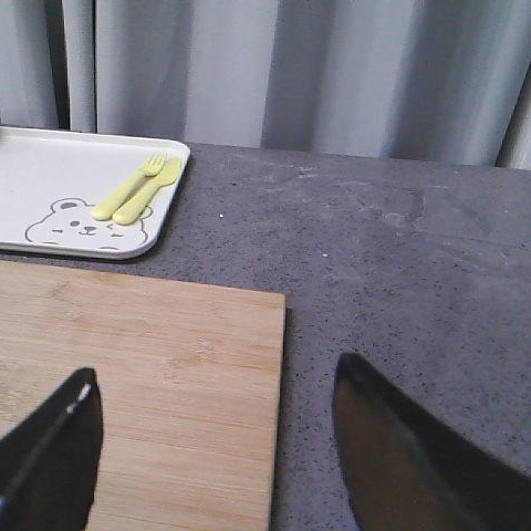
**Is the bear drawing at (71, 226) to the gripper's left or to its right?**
left

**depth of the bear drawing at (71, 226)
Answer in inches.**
20.7

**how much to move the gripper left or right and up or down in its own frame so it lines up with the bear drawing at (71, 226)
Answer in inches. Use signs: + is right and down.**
[-5.5, 3.5]

